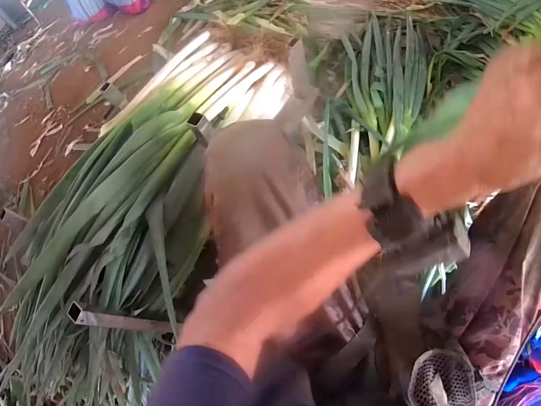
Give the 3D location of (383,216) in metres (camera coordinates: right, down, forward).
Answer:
(0.073, 0.008, 0.207)

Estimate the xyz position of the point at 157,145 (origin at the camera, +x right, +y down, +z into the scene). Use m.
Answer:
(-0.204, -0.103, 0.567)

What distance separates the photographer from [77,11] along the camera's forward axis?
58.31 inches

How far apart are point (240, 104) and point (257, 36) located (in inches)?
7.22

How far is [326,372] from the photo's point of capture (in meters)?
0.387

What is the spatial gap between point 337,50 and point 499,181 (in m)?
1.051

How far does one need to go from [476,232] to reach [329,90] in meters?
0.722

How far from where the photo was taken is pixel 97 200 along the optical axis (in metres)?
0.490

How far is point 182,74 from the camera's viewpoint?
723 mm

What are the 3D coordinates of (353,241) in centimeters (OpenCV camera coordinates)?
(5.6, 2.6, 22.0)

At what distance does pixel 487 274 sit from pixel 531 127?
29.9 centimetres

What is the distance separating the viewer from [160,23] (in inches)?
53.21

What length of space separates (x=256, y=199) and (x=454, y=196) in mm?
256

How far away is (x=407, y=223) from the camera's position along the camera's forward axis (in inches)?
8.35

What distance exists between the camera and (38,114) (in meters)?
1.361

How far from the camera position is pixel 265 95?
2.426 feet

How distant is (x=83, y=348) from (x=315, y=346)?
0.513 meters

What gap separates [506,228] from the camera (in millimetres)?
373
